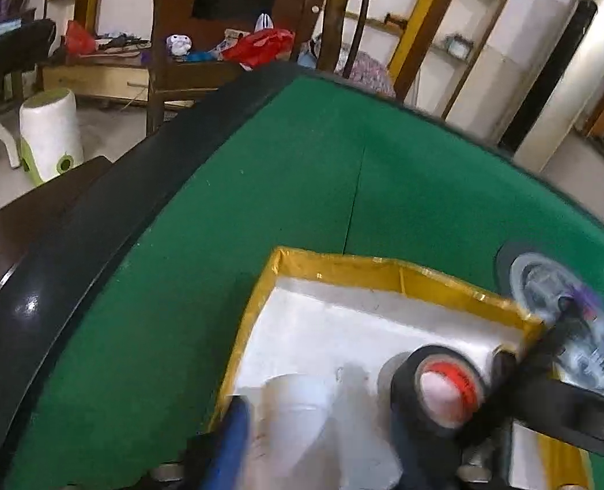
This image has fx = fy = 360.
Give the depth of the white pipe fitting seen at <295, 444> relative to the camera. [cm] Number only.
11.5
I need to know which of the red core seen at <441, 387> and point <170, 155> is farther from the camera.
point <170, 155>
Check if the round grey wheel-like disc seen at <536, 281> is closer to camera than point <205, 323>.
no
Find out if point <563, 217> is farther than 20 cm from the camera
yes
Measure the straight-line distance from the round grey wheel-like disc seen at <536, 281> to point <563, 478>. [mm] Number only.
226
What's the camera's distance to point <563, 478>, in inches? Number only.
4.8
